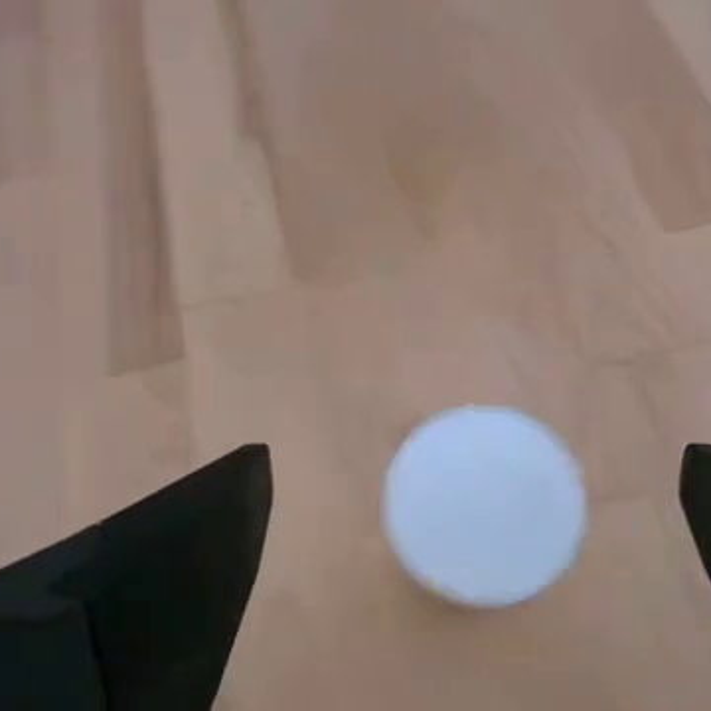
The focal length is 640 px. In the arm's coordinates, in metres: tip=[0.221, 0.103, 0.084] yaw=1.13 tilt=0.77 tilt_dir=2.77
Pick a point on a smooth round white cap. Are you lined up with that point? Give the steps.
Smooth round white cap: at (482, 484)
Spot straight below the gripper: (470, 505)
Error right in the picture: about 0.002 m
Error up in the picture: about 0.004 m
Picture right, in the arm's axes = (cos(yaw), sin(yaw)) = (cos(1.13), sin(1.13)) = (0.427, 0.904)
Picture up, in the arm's axes = (-sin(yaw), cos(yaw)) = (-0.904, 0.427)
Move = error right * picture right + error up * picture up = 0.002 * (0.427, 0.904) + 0.004 * (-0.904, 0.427) = (-0.003, 0.004) m
Target = tip + move = (0.221, 0.103) + (-0.003, 0.004) = (0.218, 0.107) m
Distance to move = sqrt((-0.003)^2 + 0.004^2) = 0.005 m
Lined up (within 0.02 m)? 0.005 < 0.02, so yes
